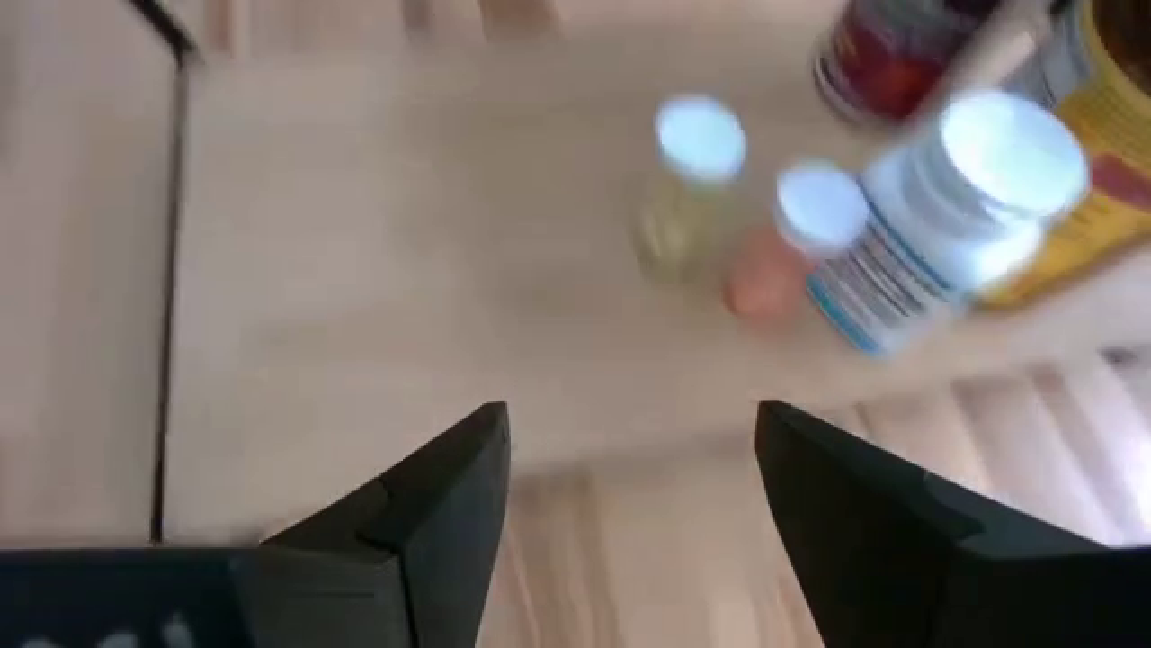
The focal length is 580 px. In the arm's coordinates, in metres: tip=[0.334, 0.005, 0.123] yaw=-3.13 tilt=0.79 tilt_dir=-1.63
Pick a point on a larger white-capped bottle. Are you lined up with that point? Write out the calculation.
Larger white-capped bottle: at (968, 189)
Where the gripper would land if lowered vertically: (590, 509)
Gap right in the image ≈ 0.086 m
Gap up in the image ≈ 0.064 m
Image right, in the arm's axes = (cos(yaw), sin(yaw)) = (cos(-3.13), sin(-3.13)) = (-1.000, -0.012)
Image up, in the arm's axes = (-sin(yaw), cos(yaw)) = (0.012, -1.000)
Move = gap right × image right + gap up × image up = 0.086 × (-1.000, -0.012) + 0.064 × (0.012, -1.000) = (-0.085, -0.065) m
Target = tip + move = (0.334, 0.005) + (-0.085, -0.065) = (0.249, -0.060) m
Length of the move = √((-0.085)² + (-0.065)²) = 0.107 m
Lined up (within 0.02 m)? 0.107 ≥ 0.02, so no
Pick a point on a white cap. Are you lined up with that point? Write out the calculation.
White cap: at (702, 137)
Where the gripper would land if lowered vertically: (590, 509)
Gap right in the image ≈ 0.024 m
Gap up in the image ≈ 0.092 m
Image right, in the arm's axes = (cos(yaw), sin(yaw)) = (cos(-3.13), sin(-3.13)) = (-1.000, -0.012)
Image up, in the arm's axes = (-sin(yaw), cos(yaw)) = (0.012, -1.000)
Move = gap right × image right + gap up × image up = 0.024 × (-1.000, -0.012) + 0.092 × (0.012, -1.000) = (-0.023, -0.092) m
Target = tip + move = (0.334, 0.005) + (-0.023, -0.092) = (0.311, -0.087) m
Length of the move = √((-0.023)² + (-0.092)²) = 0.095 m
Lined up (within 0.02 m)? 0.095 ≥ 0.02, so no
